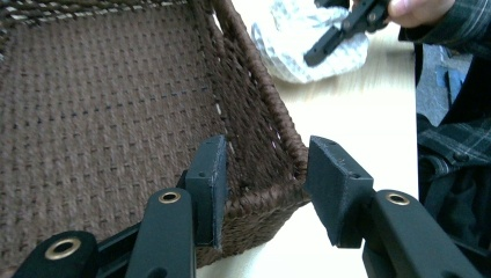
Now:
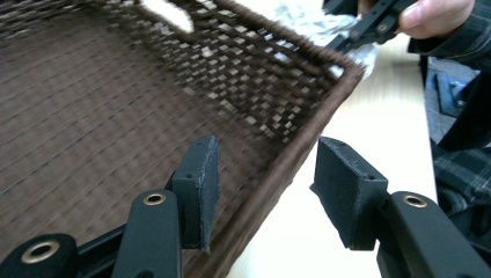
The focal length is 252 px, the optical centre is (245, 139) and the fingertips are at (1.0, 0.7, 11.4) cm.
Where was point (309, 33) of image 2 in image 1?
[304, 26]
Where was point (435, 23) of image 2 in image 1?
[423, 11]
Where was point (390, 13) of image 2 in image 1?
[379, 2]
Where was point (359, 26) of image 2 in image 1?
[350, 17]
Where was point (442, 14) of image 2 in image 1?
[428, 1]
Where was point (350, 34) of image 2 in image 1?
[342, 25]
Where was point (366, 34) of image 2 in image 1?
[357, 24]
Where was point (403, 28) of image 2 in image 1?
[392, 17]
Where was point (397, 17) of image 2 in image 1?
[386, 6]
